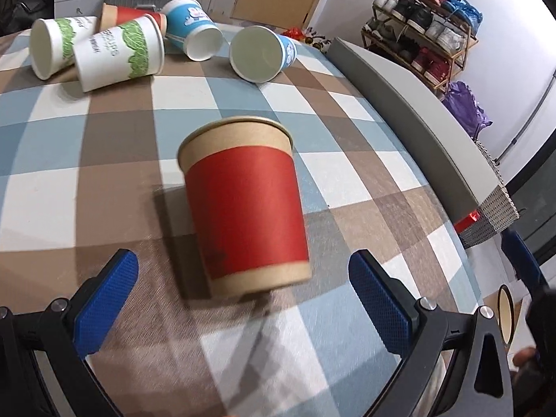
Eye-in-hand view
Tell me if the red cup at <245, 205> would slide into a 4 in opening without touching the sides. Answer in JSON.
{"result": true}

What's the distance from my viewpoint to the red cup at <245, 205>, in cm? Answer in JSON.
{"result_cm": 10.9}

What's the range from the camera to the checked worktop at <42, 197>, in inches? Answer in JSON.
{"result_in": 5.0}

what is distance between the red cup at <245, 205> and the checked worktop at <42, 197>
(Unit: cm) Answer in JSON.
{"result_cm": 13.9}

